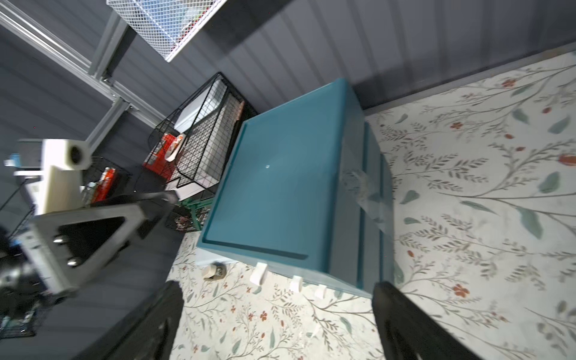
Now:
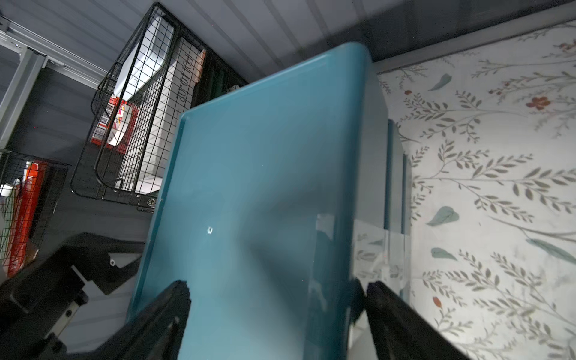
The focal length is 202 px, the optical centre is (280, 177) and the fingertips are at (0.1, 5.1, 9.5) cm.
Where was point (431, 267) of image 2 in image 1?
[404, 231]
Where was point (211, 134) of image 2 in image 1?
[262, 128]
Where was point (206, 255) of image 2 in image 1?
[262, 177]
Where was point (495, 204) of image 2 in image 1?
[440, 184]
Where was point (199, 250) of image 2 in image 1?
[258, 178]
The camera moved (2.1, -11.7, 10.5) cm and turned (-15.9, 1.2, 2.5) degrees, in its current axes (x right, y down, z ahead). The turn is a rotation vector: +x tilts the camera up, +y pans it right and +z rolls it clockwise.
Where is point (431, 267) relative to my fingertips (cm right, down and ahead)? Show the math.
Same point in image 1: (404, 231)
Lens distortion: small
With the camera's turn undone = (404, 231) rotated by (15.9, -1.2, -2.5) degrees = (396, 168)
Shift in y = 168 - 267 = -99 px
Pixels from centre = 168 - 177 = -9 px
Depth = (focal length · move down - pixels from centre · move ahead) / shift = (202 · (-11.7) - (-9) · 10.5) / (-99) = (-2363.4 - (-94.5)) / (-99) = -2268.9 / (-99) = 22.9 cm
Right of the camera ≈ 17.1 cm
Down from the camera ≈ 9.6 cm
From the fingertips = (right, down, depth) - fingertips = (17.1, 9.6, 22.9) - (0.1, 5.1, 9.5) = (17.0, 4.5, 13.4) cm
Between the fingers? no
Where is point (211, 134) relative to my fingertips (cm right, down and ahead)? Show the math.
Same point in image 1: (262, 128)
Lens distortion: small
With the camera's turn undone = (262, 128) rotated by (15.9, -1.2, -2.5) degrees = (252, 63)
Shift in y = 63 - 134 = -71 px
Pixels from centre = 63 - 177 = -114 px
Depth = (focal length · move down - pixels from centre · move ahead) / shift = (202 · (-11.7) - (-114) · 10.5) / (-71) = (-2363.4 - (-1197)) / (-71) = -1166.4 / (-71) = 16.4 cm
Right of the camera ≈ -5.6 cm
Down from the camera ≈ -3.2 cm
From the fingertips = (right, down, depth) - fingertips = (-5.6, -3.2, 16.4) - (0.1, 5.1, 9.5) = (-5.7, -8.3, 6.9) cm
Between the fingers? no
